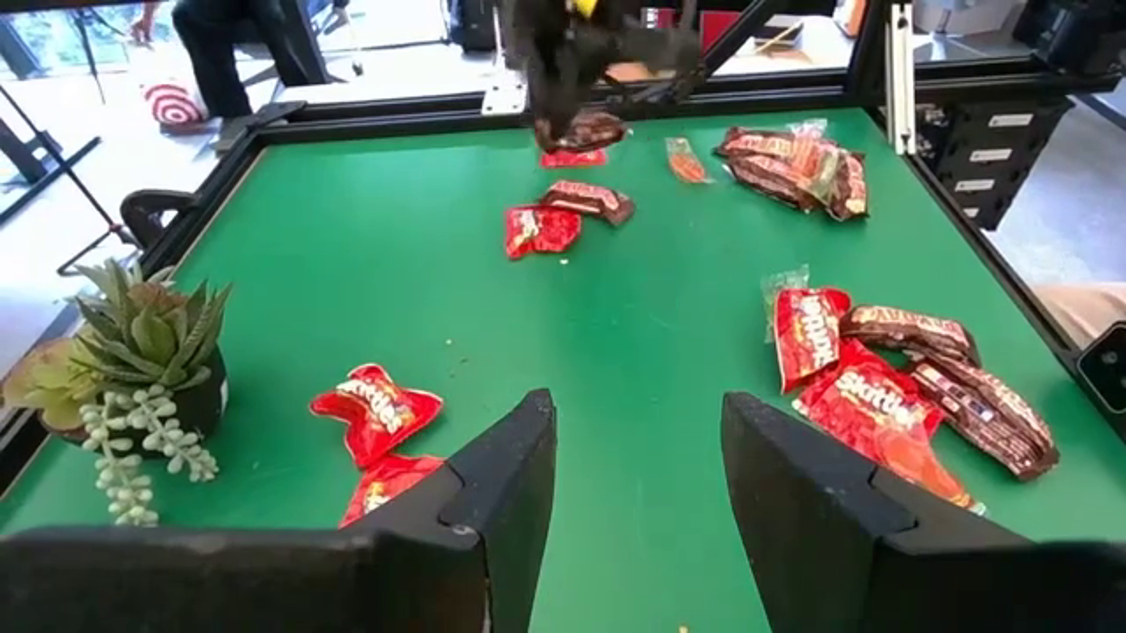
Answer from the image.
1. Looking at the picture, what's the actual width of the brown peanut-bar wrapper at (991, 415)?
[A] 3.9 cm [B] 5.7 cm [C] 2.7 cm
A
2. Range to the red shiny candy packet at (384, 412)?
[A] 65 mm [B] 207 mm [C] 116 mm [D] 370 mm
D
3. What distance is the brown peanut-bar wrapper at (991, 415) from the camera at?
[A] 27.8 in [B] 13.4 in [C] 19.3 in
B
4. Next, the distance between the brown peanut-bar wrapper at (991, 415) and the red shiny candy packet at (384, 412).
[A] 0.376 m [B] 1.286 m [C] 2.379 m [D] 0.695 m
A
